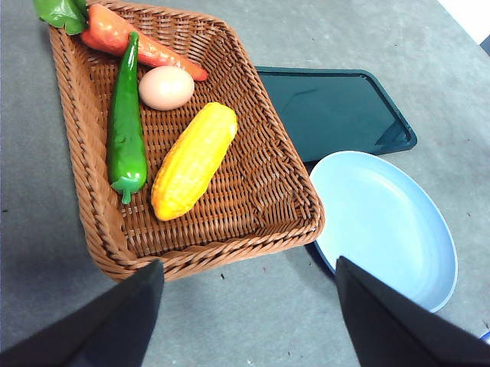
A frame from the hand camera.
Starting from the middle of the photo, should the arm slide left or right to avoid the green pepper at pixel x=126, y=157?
right
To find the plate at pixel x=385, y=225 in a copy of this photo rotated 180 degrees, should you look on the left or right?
left
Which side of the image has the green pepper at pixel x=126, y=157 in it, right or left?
left
